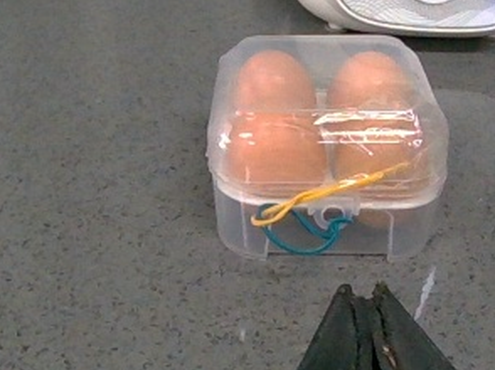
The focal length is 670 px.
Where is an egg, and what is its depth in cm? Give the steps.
Position in the image: (271, 81)
Edges: (236, 79), (312, 79)
Size in the image = 312 - 236 = 76 px
Actual size ~ 3.5 cm
Depth = focal length * actual size / size in the image = 670 * 3.5 / 76 = 30.9 cm
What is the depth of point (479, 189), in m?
0.347
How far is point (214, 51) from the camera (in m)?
0.477
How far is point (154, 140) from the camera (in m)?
0.369
